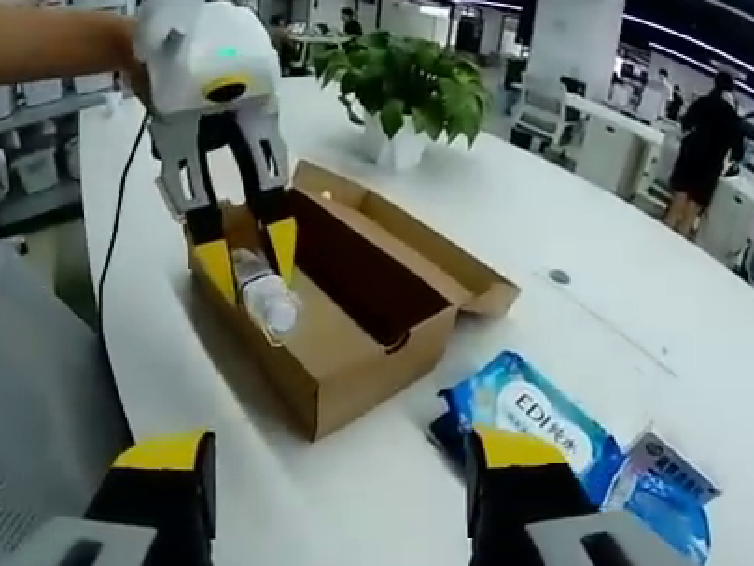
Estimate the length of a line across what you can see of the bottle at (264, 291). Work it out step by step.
Real size ≈ 2.9 cm
Endpoints: (245, 307), (281, 278)
Apparent size = √((281 − 245)² + (307 − 278)²) = 46 px
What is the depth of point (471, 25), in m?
5.267
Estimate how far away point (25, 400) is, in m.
0.223
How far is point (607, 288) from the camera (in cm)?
53.3
